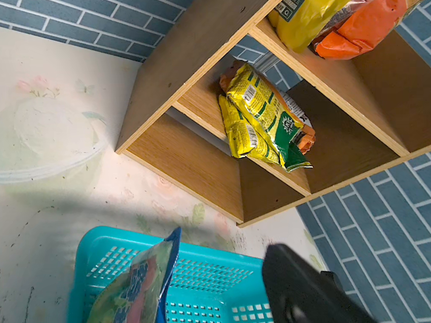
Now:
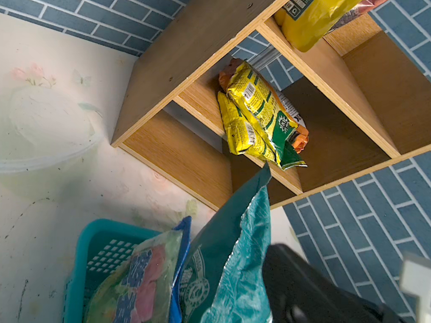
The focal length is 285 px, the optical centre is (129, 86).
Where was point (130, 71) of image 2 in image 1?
[134, 78]
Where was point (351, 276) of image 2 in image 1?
[371, 279]
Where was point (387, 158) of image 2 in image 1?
[396, 157]
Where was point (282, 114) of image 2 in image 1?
[286, 115]
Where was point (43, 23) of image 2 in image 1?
[47, 35]
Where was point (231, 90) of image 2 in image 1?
[231, 93]
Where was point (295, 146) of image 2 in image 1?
[300, 146]
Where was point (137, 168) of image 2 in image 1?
[142, 174]
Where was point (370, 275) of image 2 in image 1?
[391, 278]
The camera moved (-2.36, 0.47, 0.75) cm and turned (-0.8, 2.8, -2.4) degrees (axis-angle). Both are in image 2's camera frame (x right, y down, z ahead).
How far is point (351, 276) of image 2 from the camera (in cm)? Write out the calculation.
In image 1: (371, 279)
Lens distortion: small, but non-square pixels can throw off triangulation
Depth: about 72.8 cm
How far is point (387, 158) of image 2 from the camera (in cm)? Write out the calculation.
In image 1: (396, 157)
Lens distortion: small, but non-square pixels can throw off triangulation
Depth: about 43.4 cm
